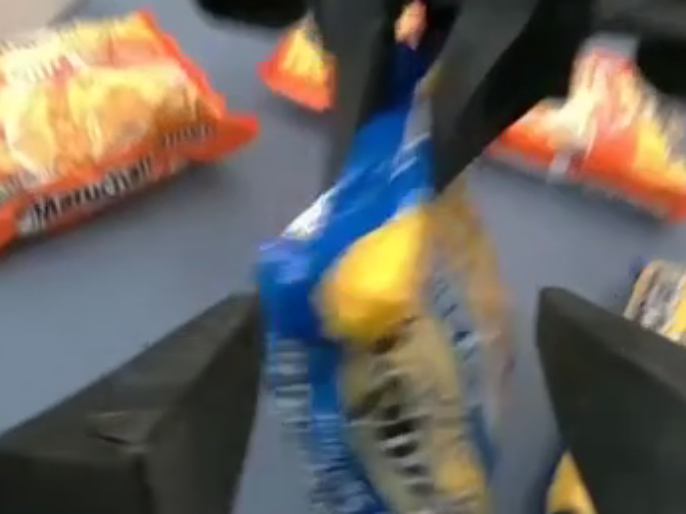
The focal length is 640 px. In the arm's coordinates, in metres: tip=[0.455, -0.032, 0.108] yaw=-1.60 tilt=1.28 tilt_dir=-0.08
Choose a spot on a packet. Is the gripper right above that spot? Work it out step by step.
Packet: at (379, 334)
Going straight down, the gripper lands at: (403, 314)
Error right in the image ≈ -0.004 m
Error up in the image ≈ -0.002 m
Image right, in the arm's axes = (cos(yaw), sin(yaw)) = (cos(-1.60), sin(-1.60)) = (-0.029, -1.000)
Image up, in the arm's axes = (-sin(yaw), cos(yaw)) = (1.000, -0.029)
Move = error right × image right + error up × image up = -0.004 × (-0.029, -1.000) + (-0.002) × (1.000, -0.029) = (-0.002, 0.004) m
New position = tip + move = (0.455, -0.032) + (-0.002, 0.004) = (0.453, -0.028) m
Length of the move = √((-0.002)² + 0.004²) = 0.004 m
Lined up (within 0.02 m)? 0.004 < 0.02, so yes
